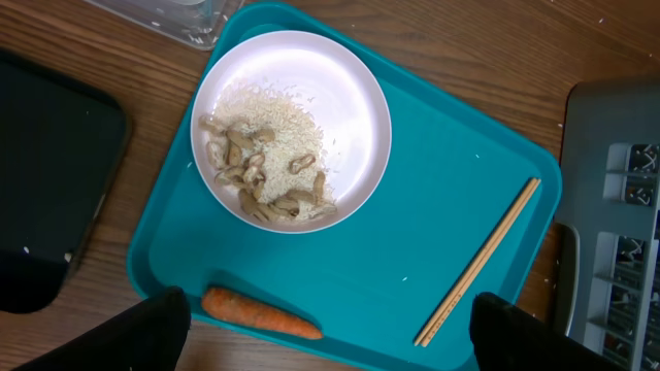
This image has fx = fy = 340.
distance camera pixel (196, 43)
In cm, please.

30.2 cm from the camera.

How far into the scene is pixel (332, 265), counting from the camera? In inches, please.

It's about 13.9 in away.

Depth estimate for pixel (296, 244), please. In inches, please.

The depth is 13.4 in.

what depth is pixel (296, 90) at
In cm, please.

Its depth is about 32.0 cm.

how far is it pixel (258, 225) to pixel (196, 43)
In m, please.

I'd say 0.174 m.

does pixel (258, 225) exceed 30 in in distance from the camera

no

